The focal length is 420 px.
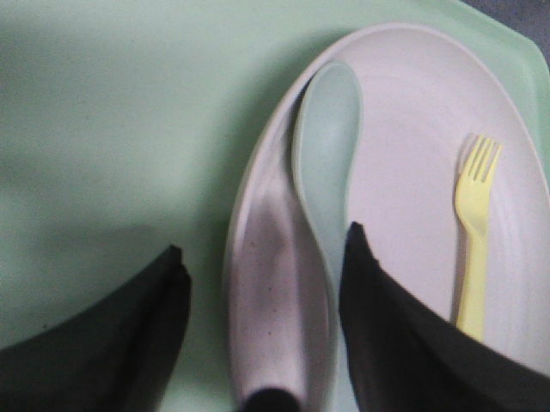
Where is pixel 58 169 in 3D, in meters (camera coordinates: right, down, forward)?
(-0.061, -0.005, 0.119)

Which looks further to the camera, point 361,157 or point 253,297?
point 361,157

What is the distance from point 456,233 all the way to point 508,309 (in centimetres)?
5.5

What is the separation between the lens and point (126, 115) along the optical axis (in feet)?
0.433

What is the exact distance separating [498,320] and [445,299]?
0.043 m

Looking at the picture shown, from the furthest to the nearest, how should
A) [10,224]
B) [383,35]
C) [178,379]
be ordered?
[383,35], [178,379], [10,224]

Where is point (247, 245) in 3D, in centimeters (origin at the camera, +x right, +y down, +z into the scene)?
(-1.0, 2.1, 15.2)

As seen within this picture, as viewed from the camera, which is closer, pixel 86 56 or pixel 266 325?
pixel 86 56

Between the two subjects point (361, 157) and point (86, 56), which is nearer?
point (86, 56)

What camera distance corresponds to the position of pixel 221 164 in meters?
0.151

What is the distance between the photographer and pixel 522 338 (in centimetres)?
23.9

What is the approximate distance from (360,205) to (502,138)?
107 mm

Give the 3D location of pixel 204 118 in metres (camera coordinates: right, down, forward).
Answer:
(-0.025, -0.024, 0.149)

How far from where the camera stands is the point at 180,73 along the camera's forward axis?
145 mm

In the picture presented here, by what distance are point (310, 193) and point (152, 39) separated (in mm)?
75

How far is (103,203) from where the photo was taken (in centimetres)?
12.6

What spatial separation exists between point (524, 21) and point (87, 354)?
380 mm

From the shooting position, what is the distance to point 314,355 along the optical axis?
16.5 cm

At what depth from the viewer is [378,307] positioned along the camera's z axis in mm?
96

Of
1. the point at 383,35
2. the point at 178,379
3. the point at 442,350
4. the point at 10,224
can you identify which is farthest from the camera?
the point at 383,35

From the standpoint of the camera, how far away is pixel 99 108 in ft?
0.418

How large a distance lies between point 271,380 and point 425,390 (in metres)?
0.090

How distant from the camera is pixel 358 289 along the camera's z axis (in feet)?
0.358
